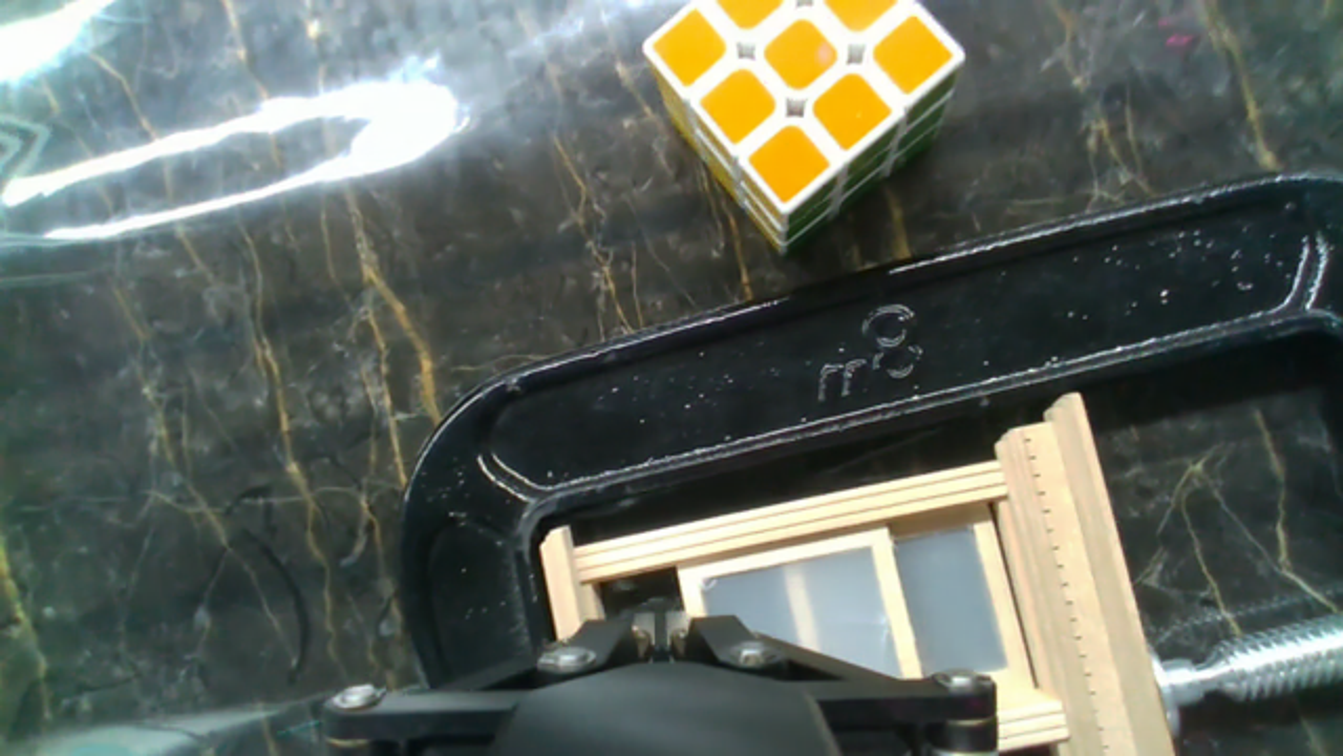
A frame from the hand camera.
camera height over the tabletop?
About 269 millimetres.
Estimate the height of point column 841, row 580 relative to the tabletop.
About 23 millimetres.
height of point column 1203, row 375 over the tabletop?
About 0 millimetres.
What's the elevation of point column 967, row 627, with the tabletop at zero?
About 15 millimetres.
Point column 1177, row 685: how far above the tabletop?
About 17 millimetres.
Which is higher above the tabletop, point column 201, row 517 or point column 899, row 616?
Point column 899, row 616.
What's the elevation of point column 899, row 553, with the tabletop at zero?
About 16 millimetres.
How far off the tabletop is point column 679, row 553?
About 25 millimetres.
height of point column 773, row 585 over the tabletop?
About 23 millimetres.
